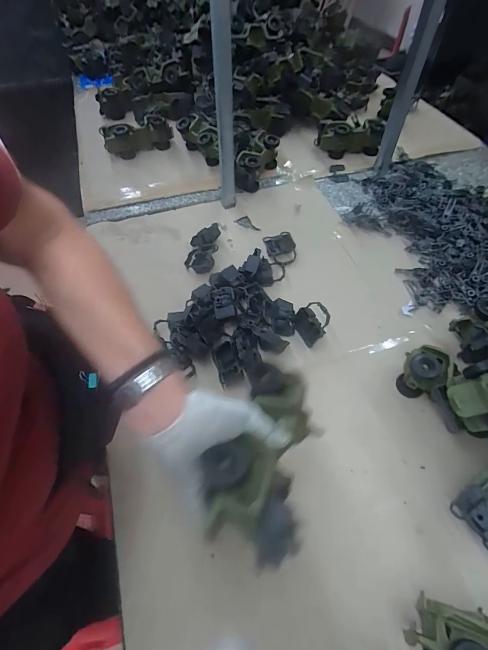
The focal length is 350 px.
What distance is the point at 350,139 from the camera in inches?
39.03

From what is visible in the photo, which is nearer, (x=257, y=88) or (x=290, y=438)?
(x=290, y=438)

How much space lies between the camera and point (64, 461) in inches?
13.33

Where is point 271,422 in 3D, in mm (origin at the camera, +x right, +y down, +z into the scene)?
(27, 98, 346)

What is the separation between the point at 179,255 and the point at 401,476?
2.104ft

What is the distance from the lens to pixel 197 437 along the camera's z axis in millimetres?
309

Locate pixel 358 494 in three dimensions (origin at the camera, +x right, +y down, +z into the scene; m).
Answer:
(0.170, 0.252, 0.513)

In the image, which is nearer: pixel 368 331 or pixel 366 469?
pixel 366 469

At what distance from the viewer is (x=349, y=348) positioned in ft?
2.116

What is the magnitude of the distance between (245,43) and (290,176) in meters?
0.386

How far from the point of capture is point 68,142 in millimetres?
1466

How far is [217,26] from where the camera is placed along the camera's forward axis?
57.6 centimetres

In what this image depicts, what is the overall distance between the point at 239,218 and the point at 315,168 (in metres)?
0.315

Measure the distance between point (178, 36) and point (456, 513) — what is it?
1.390m

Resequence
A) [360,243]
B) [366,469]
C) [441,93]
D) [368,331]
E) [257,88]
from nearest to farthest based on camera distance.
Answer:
[366,469], [368,331], [360,243], [257,88], [441,93]

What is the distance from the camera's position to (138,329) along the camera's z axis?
0.319 metres

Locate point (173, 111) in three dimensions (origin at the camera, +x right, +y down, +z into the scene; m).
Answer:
(-0.218, -0.660, 1.069)

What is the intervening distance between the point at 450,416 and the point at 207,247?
0.561 metres

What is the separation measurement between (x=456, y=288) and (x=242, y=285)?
440 millimetres

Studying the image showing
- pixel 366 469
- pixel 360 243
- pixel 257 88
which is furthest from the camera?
pixel 257 88

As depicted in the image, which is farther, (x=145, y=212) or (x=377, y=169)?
(x=377, y=169)

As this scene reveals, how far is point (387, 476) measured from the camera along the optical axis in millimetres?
519

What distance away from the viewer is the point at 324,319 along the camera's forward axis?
0.643 m
